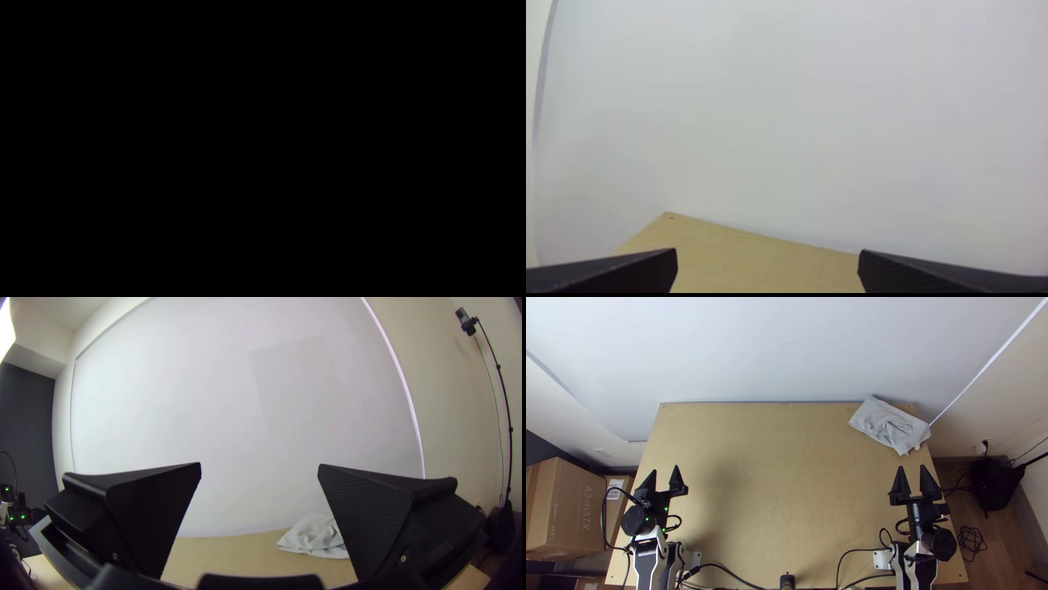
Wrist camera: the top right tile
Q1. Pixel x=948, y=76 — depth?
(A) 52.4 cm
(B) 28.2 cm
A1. A

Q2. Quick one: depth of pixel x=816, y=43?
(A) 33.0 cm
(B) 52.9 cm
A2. B

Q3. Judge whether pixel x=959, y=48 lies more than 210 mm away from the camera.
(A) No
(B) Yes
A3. B

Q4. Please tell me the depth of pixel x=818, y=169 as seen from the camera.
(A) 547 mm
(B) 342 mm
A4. A

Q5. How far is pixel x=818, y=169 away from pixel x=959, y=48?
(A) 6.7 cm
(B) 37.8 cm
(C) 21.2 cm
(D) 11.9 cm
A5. B

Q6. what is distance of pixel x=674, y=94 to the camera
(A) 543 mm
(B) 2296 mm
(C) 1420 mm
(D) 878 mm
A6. A

